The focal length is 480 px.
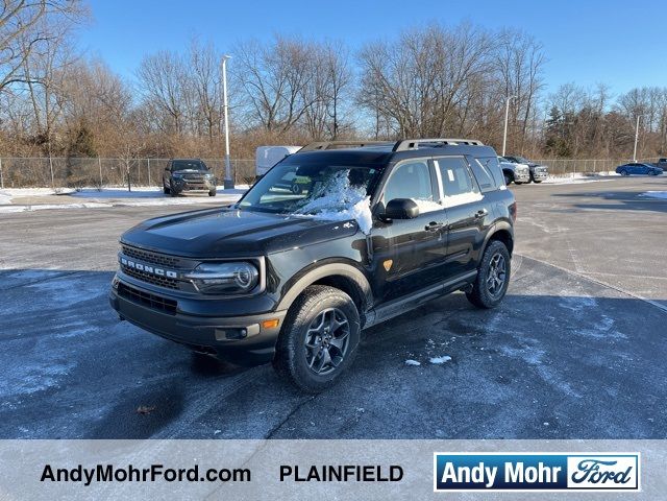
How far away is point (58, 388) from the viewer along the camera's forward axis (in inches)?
148

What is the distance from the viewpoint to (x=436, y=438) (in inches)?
124

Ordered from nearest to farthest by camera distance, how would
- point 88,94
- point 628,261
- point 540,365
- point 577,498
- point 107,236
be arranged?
point 577,498 → point 540,365 → point 628,261 → point 107,236 → point 88,94

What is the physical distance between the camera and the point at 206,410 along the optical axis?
3445 mm

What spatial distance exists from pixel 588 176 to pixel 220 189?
143 ft

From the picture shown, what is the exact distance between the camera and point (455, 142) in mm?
5652

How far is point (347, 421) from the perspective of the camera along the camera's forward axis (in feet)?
10.9

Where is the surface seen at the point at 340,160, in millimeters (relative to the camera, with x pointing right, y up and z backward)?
(66, 881, -4660)

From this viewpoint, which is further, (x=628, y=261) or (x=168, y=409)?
(x=628, y=261)

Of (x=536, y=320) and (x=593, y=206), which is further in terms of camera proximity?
(x=593, y=206)

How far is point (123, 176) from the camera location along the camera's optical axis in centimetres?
3158

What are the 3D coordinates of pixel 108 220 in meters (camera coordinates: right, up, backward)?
(-6.87, 0.91, -14.58)

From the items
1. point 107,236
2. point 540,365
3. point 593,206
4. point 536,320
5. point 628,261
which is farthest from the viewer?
point 593,206

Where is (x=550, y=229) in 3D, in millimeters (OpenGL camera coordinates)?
(6000, 590, -13164)

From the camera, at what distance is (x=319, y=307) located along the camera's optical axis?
141 inches

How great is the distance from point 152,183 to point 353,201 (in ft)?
103

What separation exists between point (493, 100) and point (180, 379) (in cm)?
4993

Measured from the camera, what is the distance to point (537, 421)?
3336 millimetres

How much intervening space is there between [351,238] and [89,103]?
4329cm

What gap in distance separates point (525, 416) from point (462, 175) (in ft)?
9.12

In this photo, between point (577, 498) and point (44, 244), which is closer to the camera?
point (577, 498)

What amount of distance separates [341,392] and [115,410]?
5.47 ft

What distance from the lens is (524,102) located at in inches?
2454
